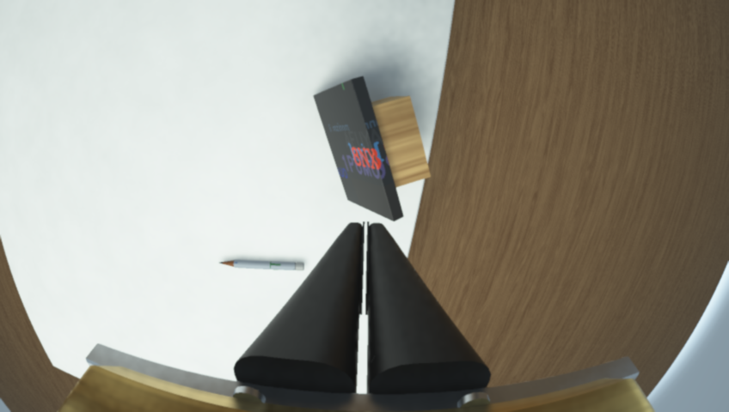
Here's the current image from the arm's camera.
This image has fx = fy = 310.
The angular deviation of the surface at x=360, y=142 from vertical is 21 deg.
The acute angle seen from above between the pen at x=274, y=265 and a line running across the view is 3 deg.
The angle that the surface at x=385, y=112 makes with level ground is 0 deg.
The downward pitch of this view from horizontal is 70 deg.
